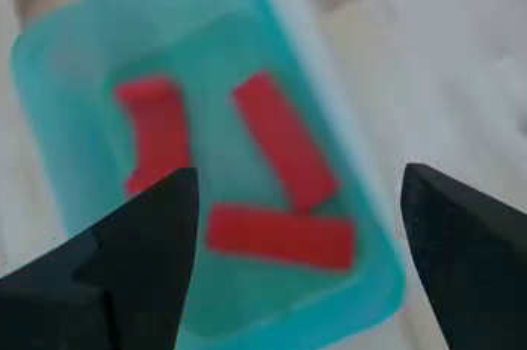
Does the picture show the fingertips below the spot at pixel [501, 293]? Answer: no
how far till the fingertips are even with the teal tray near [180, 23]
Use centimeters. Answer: about 18.8 centimeters
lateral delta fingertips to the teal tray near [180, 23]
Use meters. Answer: left 0.056 meters
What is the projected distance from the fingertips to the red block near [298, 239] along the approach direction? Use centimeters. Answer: about 10.6 centimeters
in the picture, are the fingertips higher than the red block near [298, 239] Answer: yes
